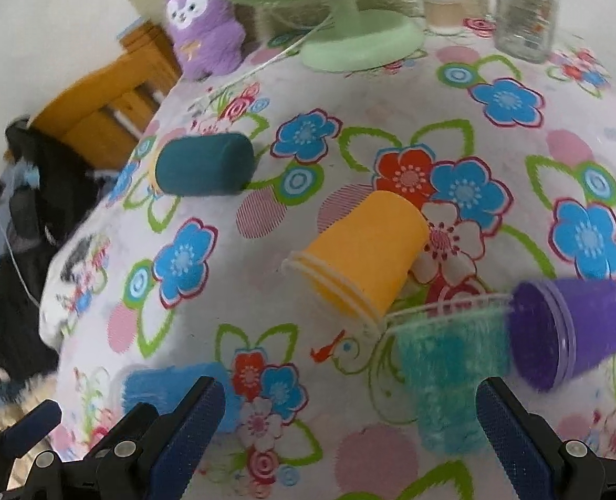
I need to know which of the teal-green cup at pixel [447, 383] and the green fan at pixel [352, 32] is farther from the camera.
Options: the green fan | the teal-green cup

the green fan

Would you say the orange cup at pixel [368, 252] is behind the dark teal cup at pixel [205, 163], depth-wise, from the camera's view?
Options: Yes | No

No

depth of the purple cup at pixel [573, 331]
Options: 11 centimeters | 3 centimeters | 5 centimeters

11 centimeters

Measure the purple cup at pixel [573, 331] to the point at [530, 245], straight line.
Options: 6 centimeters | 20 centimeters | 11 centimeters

11 centimeters

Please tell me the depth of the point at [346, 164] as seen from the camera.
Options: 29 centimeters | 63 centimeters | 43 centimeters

29 centimeters

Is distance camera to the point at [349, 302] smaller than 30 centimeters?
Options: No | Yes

Yes

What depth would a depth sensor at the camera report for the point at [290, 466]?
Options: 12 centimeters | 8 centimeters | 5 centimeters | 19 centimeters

19 centimeters

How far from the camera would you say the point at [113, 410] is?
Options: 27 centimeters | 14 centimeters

27 centimeters

